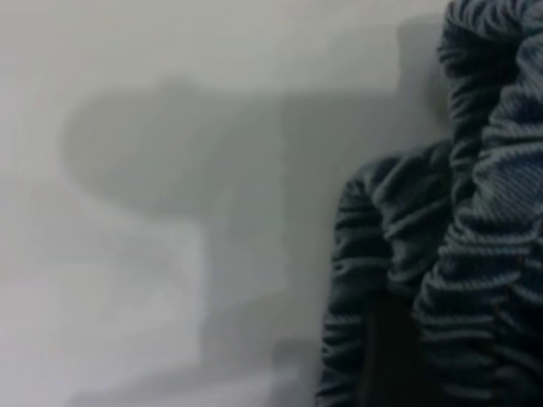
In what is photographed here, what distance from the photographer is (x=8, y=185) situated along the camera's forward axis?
0.644 feet

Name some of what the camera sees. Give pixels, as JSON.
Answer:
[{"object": "waistband", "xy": [475, 213]}]

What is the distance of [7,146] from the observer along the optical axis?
197mm

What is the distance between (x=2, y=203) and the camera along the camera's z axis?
196 millimetres

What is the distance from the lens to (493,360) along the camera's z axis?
0.13 metres

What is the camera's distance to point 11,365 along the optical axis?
190 millimetres

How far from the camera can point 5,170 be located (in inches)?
7.73

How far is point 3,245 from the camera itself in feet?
0.64
